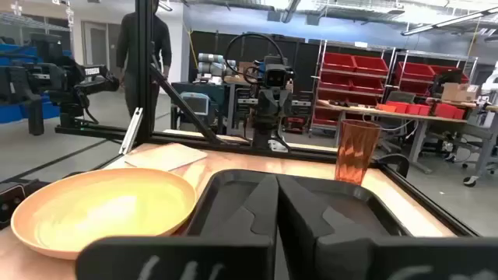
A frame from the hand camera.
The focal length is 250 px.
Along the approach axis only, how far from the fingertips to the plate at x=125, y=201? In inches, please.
11.0 in
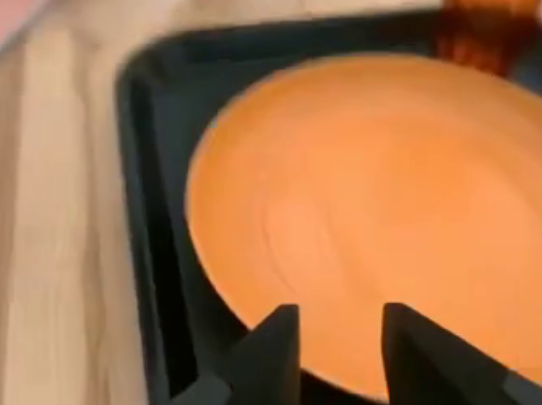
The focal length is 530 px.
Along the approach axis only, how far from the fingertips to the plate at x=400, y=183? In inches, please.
8.8 in
